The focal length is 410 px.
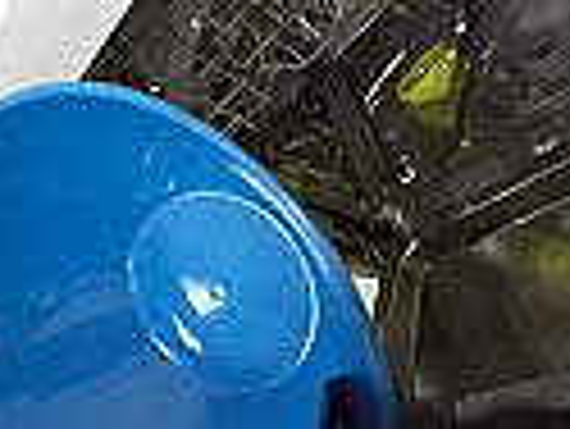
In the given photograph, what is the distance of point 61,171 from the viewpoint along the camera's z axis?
16.0 cm

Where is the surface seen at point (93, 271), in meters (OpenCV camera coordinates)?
(-0.094, 0.028, 0.205)

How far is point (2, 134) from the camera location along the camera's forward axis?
13.6cm

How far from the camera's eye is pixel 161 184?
17.2cm

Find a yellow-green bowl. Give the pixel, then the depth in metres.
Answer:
(426,75), 0.674 metres

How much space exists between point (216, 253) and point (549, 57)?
0.638 metres

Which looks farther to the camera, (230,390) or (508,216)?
(508,216)

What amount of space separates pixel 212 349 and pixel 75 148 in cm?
10.7

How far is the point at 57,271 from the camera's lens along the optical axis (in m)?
0.194

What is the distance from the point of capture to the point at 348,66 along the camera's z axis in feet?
2.700

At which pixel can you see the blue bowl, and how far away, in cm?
(148, 276), 20.5 cm

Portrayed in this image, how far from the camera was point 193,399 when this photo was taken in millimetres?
189

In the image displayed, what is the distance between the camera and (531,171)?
0.542m

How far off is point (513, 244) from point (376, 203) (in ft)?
0.690

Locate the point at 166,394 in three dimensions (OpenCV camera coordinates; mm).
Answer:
(-54, 83, 190)

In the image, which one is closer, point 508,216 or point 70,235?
point 70,235

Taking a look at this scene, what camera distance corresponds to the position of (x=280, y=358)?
178mm

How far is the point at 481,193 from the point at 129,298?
0.526 m
